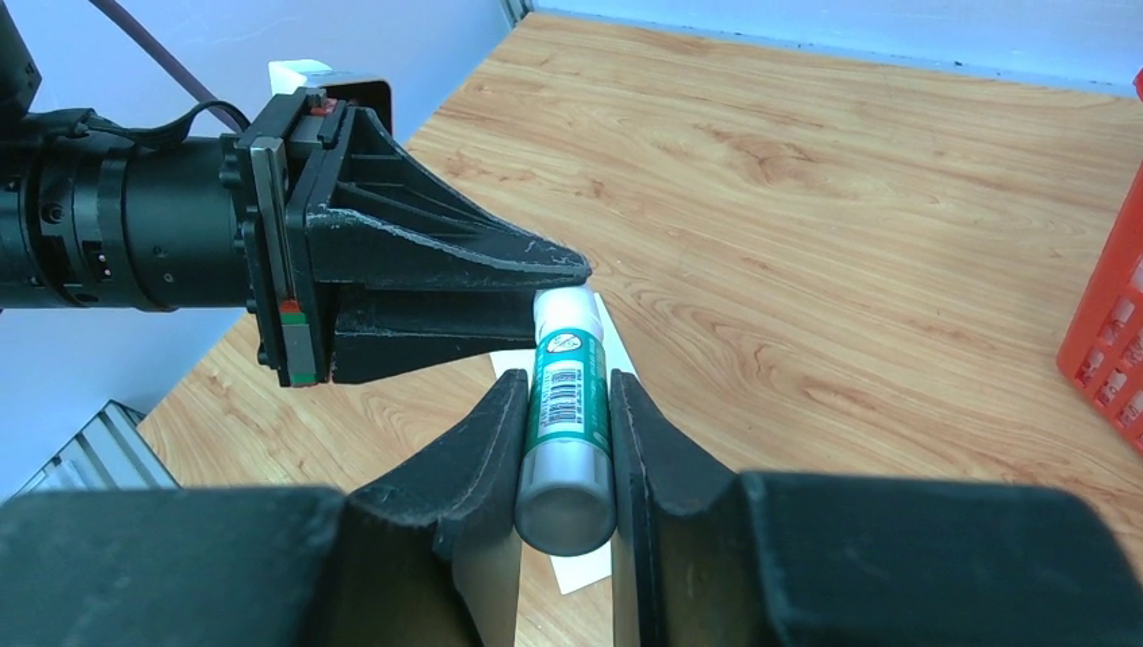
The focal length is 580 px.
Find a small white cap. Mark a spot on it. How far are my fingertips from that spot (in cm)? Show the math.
Where the fingertips would meet: pixel (542, 390), depth ~ 14.9 cm
Small white cap: pixel (565, 309), depth ~ 16.7 cm
Forward = object depth - fingertip depth = 16.7 - 14.9 = 1.8 cm
Right of the fingertips ~ 0.6 cm
Down from the fingertips ~ -2.1 cm
Distance = sqrt(forward**2 + right**2 + down**2) = sqrt(1.8**2 + 0.6**2 + (-2.1)**2) = 2.8 cm
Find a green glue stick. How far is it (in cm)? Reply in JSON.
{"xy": [565, 499], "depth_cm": 10.3}
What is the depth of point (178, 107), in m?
0.573
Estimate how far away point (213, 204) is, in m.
0.170
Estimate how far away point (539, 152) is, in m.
0.641
